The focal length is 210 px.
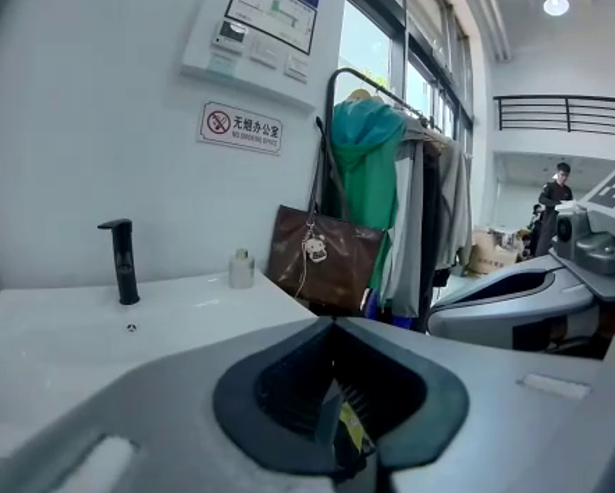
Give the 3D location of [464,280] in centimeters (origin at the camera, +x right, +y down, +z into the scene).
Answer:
(214.2, 53.2, 247.0)

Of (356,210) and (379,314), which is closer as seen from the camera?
(356,210)

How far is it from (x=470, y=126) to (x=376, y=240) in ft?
12.11

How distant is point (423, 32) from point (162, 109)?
2.37m

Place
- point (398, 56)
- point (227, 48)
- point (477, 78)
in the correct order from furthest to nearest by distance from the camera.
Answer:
point (477, 78), point (398, 56), point (227, 48)

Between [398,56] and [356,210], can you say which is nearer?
[356,210]

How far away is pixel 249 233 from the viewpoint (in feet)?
2.05

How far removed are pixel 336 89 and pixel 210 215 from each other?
60.4 centimetres

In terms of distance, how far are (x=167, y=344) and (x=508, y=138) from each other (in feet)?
17.55

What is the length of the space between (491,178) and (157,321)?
15.751 feet

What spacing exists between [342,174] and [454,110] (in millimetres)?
2730

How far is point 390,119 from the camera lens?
24.26 inches

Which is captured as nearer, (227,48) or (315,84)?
(227,48)

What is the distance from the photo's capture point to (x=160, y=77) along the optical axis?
14.09 inches

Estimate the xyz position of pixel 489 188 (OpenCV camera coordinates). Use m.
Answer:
(3.288, -0.969, 2.916)

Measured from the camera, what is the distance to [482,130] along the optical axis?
249.1 centimetres

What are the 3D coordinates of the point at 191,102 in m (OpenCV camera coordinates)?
(-0.303, -0.351, 0.425)

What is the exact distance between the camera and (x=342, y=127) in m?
0.66

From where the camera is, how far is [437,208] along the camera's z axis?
0.80 meters

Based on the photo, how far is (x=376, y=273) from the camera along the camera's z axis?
0.70 meters

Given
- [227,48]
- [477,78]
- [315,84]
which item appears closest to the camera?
[227,48]

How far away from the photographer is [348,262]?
641 millimetres

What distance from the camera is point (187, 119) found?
43.4cm
